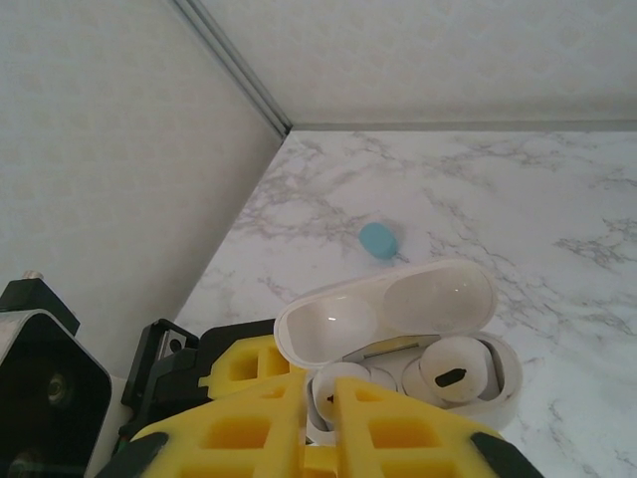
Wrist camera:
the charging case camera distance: 10.5 cm
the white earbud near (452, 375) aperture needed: 1.6 cm
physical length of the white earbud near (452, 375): 2.3 cm
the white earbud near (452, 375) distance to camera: 9.6 cm
